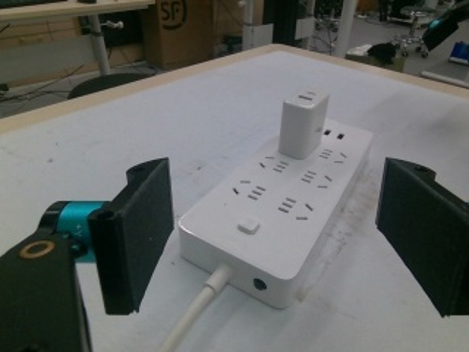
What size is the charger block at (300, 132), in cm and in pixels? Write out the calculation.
True span: about 5.9 cm
Edges: (296, 159), (307, 91)
Apparent span = sqrt((307 - 296)^2 + (159 - 91)^2) = 69 px
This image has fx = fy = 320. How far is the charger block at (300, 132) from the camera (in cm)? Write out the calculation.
Depth = focal length * true span / apparent span = 320 * 5.9 / 69 = 27.4 cm
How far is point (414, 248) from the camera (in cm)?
9.0
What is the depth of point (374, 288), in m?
0.212
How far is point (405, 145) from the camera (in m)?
0.371
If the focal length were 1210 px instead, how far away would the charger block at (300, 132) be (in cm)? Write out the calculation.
Depth = focal length * true span / apparent span = 1210 * 5.9 / 69 = 103.5 cm
